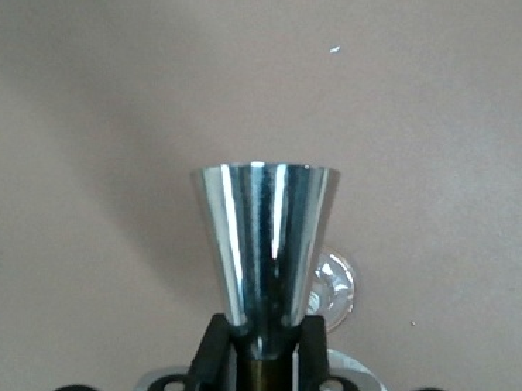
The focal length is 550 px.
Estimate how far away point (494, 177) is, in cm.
33.9
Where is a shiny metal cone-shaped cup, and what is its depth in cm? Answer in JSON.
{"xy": [265, 209], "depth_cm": 13.3}
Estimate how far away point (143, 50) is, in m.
0.32
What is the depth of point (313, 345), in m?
0.14
